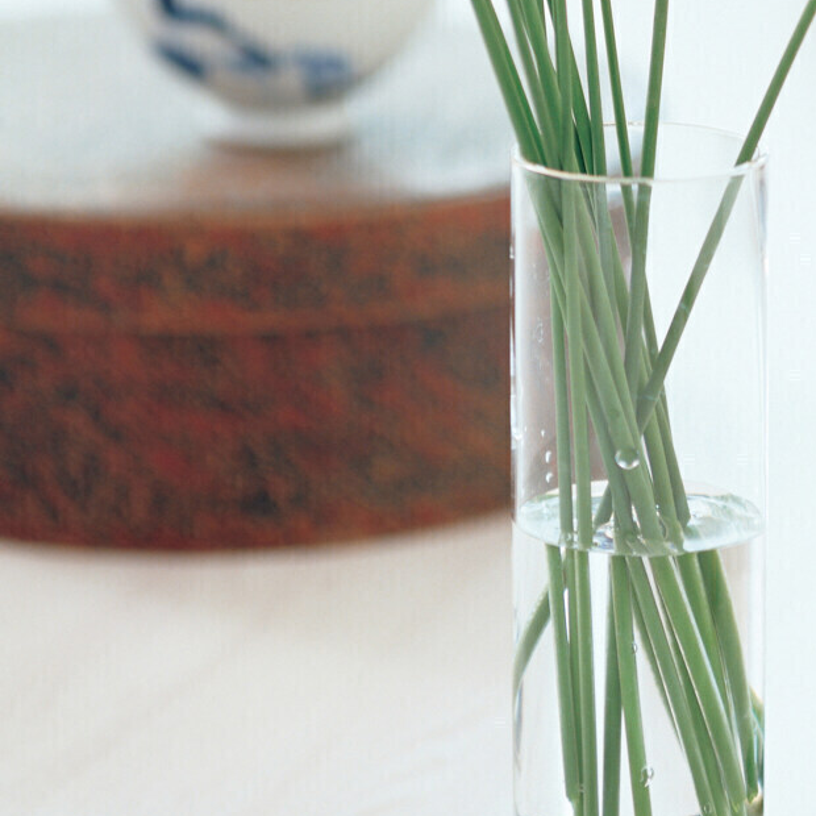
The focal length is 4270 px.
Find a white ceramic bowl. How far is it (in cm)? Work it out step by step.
Location: (278, 11)
Endpoints: (123, 11), (429, 7)
Apparent size = √((429 - 123)² + (11 - 7)²) = 306 px
Real size ≈ 9.9 cm
Depth = focal length × real size / apparent size = 4270 × 9.9 / 306 = 138.1 cm
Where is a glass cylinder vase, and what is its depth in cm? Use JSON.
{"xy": [637, 557], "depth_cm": 99.4}
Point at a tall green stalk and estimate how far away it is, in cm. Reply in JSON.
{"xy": [548, 49], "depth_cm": 99.9}
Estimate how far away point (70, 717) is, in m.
1.218
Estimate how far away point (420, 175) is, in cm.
136.0
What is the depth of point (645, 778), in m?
1.003
